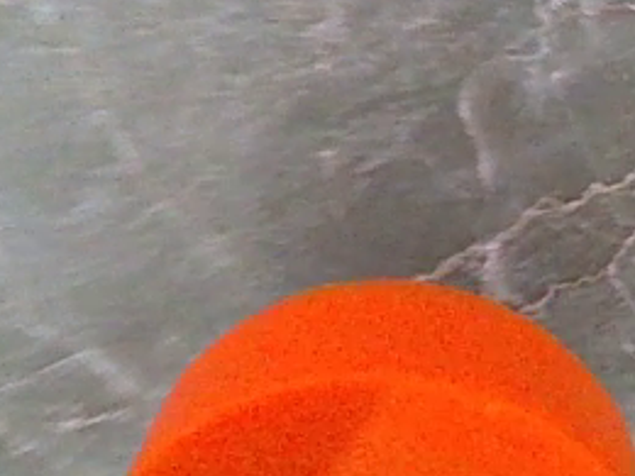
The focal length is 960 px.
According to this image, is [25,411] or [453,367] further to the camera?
[25,411]

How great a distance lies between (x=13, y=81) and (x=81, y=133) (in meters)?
0.01

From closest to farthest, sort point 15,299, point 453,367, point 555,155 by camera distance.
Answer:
point 453,367 < point 555,155 < point 15,299

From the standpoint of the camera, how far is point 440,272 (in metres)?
0.12

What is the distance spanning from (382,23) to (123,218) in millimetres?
42

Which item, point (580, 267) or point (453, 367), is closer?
point (453, 367)

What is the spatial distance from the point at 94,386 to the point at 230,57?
5.1 centimetres

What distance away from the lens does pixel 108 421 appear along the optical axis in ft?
0.45

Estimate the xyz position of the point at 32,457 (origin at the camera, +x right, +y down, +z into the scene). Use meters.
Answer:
(-0.040, 0.031, 0.141)

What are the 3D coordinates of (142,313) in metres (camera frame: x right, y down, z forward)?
(-0.023, 0.010, 0.129)

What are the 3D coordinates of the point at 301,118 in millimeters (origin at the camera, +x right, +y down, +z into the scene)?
(-2, -14, 115)

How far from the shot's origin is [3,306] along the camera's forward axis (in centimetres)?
13.3

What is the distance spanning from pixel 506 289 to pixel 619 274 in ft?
0.04

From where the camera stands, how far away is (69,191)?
4.92 inches

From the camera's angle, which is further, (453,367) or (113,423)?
(113,423)

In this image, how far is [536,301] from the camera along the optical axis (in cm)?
11.7

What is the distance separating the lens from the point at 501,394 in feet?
0.24

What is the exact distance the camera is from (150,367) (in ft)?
0.43

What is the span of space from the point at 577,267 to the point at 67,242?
0.215 ft

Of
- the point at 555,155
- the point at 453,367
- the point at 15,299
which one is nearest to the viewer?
the point at 453,367

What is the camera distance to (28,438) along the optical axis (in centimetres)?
14.0

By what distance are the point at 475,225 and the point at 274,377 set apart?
4.7cm

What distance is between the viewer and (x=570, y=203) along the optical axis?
0.367 feet
